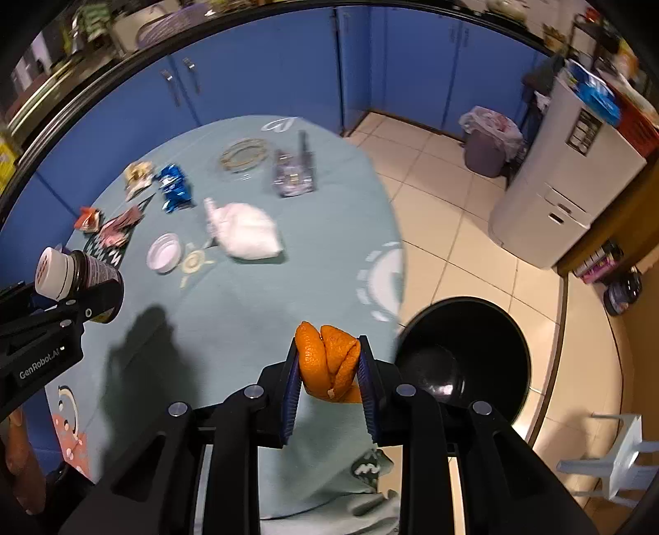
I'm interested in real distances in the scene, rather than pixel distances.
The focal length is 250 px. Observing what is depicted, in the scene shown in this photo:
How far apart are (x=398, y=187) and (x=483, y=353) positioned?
0.836 meters

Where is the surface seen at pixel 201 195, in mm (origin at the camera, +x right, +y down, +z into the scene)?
(-145, -94, 249)

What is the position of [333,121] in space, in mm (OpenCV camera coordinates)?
(21, -762, 1054)

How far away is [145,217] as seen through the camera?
0.249 meters

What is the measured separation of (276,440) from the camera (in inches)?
2.36

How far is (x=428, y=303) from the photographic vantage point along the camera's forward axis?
31.14 inches

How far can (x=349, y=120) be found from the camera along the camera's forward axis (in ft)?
3.790

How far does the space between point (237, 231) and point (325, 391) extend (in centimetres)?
14.5

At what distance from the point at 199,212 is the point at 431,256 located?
2.658 feet

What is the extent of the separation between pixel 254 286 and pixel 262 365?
0.203 feet

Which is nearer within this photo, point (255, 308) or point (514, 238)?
point (255, 308)

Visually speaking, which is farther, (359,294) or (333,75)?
(333,75)

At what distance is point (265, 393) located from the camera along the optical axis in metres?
0.074

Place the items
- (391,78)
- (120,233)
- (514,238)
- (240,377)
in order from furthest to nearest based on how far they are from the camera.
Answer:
(391,78)
(514,238)
(120,233)
(240,377)

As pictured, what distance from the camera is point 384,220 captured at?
20.9cm

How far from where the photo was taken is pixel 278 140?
281mm

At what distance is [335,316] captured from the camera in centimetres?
17.6

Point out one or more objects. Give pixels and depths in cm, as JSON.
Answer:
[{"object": "grey lined bin", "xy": [488, 142], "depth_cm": 86.6}, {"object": "black bin", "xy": [466, 358], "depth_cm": 45.9}]
